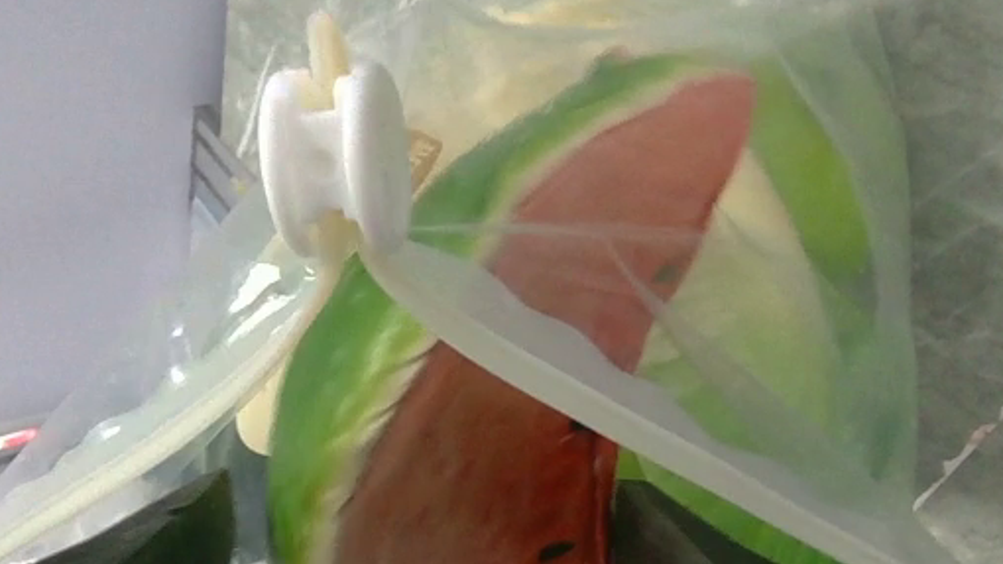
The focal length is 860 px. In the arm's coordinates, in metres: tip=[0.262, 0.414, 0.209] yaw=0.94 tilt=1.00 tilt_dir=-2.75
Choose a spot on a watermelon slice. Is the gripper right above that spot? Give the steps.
Watermelon slice: pixel (439, 480)
Going straight down, the gripper lands at: (953, 294)
Gap right in the image ≈ 0.012 m (measured in the arm's xy plane; from this camera angle, the point appears left of the landing spot)
Gap up in the image ≈ 0.010 m (measured in the arm's xy plane; from this camera angle, the point appears below the landing spot)
Image right, in the arm's axes = (cos(yaw), sin(yaw)) = (cos(0.94), sin(0.94)) = (0.590, 0.808)
Image up, in the arm's axes = (-sin(yaw), cos(yaw)) = (-0.808, 0.590)
Move = gap right × image right + gap up × image up = 0.012 × (0.590, 0.808) + 0.010 × (-0.808, 0.590) = (-0.001, 0.016) m
Goal = tip + move = (0.262, 0.414) + (-0.001, 0.016) = (0.261, 0.430) m
Distance to move = √((-0.001)² + 0.016²) = 0.016 m
Lined up (within 0.02 m)? 0.016 < 0.02, so yes
